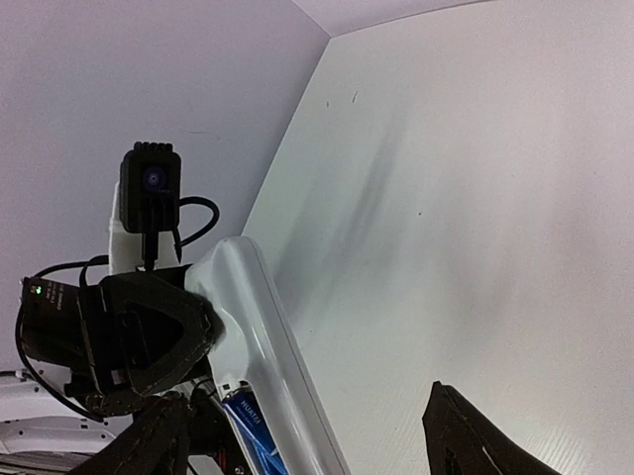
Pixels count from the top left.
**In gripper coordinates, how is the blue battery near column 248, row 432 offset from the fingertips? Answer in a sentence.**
2.4 cm to the left, 3.3 cm down and 1.1 cm forward to get there.

